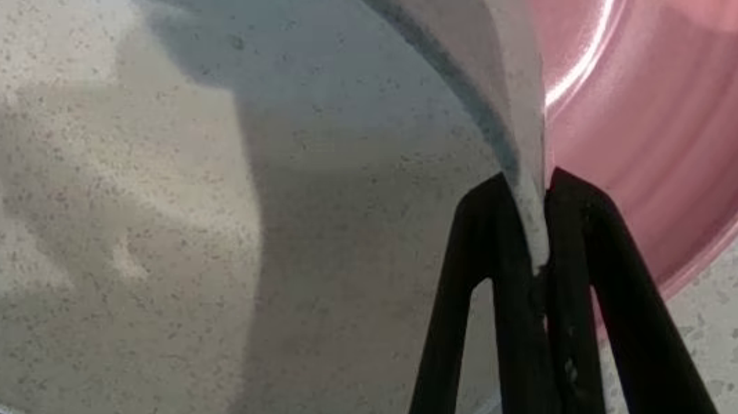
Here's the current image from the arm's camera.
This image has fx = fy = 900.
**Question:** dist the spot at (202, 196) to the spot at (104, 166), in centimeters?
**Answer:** 2.0 centimeters.

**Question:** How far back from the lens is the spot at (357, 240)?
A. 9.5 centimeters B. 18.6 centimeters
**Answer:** B

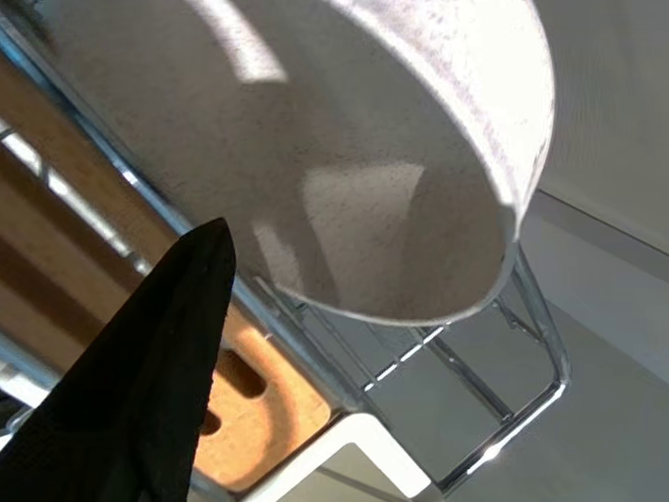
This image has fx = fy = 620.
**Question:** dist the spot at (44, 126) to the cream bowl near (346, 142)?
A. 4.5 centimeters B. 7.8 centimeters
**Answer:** B

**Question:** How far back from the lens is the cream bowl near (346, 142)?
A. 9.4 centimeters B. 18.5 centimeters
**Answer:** B

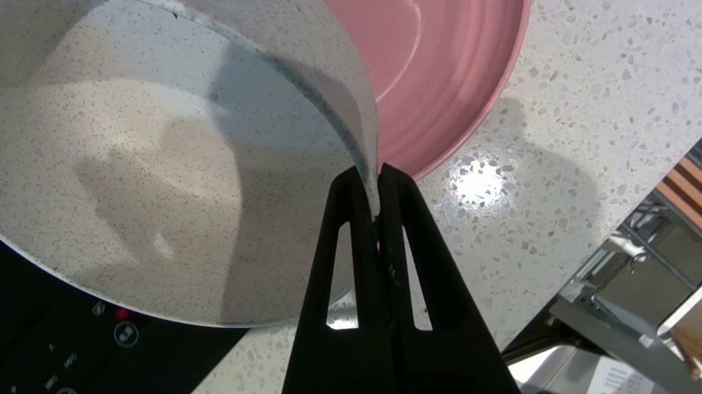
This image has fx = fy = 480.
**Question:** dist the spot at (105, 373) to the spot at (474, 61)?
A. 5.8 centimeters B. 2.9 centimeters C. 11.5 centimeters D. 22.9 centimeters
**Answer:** D

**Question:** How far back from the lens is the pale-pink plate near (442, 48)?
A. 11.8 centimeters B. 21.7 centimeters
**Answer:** B

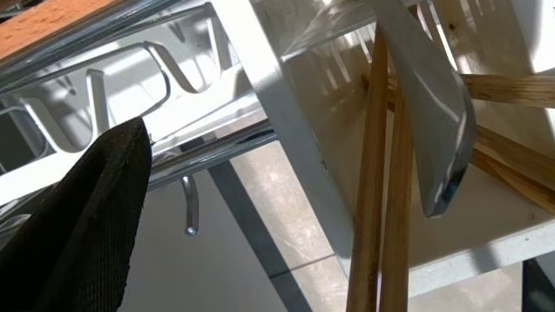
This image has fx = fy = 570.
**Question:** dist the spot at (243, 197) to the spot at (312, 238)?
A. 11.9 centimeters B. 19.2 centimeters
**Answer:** A

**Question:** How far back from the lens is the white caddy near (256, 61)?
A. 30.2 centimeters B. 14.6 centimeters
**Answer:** B

